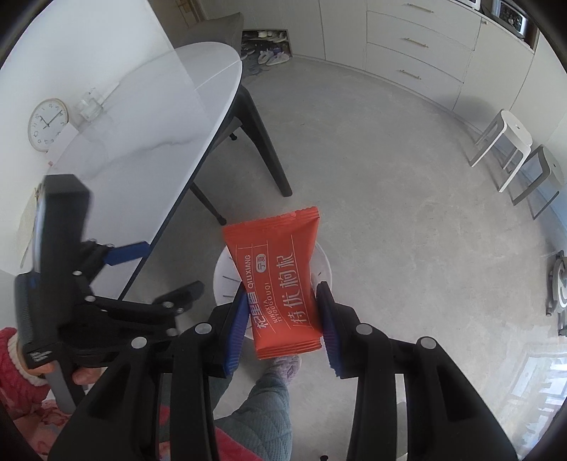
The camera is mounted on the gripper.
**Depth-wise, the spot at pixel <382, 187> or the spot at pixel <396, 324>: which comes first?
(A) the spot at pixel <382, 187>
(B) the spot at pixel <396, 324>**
B

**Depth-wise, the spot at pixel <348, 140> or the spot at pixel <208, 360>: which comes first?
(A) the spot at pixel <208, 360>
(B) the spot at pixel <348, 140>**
A

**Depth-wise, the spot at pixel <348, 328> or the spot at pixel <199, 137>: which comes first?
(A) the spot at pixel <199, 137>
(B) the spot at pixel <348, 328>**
B

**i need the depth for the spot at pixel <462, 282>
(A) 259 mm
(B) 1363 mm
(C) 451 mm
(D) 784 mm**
D

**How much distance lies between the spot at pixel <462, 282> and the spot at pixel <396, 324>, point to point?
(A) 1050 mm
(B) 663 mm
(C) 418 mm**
C

